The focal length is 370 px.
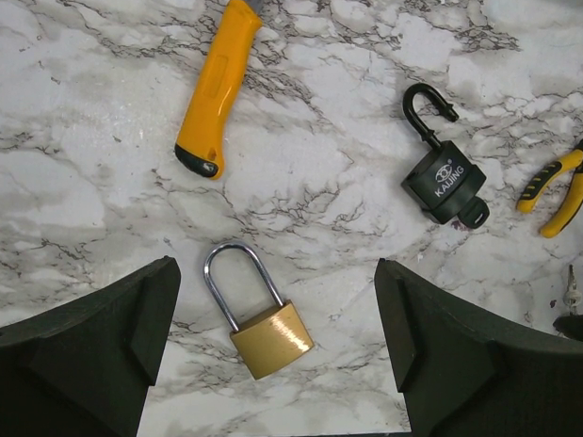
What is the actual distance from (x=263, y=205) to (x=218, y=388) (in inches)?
6.22

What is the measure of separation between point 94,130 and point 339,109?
0.611ft

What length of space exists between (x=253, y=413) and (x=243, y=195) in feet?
0.622

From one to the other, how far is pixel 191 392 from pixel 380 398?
0.571 ft

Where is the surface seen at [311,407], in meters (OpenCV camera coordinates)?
(0.018, 0.170, 0.330)

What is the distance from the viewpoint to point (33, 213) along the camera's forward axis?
0.852 ft

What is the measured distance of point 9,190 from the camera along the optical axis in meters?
0.255

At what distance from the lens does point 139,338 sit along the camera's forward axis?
111 millimetres

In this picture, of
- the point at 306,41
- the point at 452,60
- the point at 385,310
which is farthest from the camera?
the point at 452,60

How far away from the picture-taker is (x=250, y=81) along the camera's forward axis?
0.284 meters

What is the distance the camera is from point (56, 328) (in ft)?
0.258

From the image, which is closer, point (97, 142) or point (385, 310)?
point (385, 310)

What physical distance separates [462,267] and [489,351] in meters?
0.312

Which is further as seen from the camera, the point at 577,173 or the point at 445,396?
the point at 577,173

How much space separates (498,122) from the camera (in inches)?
13.37

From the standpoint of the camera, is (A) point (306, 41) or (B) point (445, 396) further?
(A) point (306, 41)

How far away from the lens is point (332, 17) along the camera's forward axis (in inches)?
11.53

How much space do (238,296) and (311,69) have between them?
0.628 feet

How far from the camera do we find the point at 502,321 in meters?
0.084

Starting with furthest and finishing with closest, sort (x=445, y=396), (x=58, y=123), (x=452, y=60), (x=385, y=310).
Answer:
(x=452, y=60) → (x=58, y=123) → (x=385, y=310) → (x=445, y=396)

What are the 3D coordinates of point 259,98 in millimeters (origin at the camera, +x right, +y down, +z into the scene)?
(-25, -93, 287)

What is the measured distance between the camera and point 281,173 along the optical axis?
0.298 metres

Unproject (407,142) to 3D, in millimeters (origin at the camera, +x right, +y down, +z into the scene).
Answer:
(101, -66, 320)
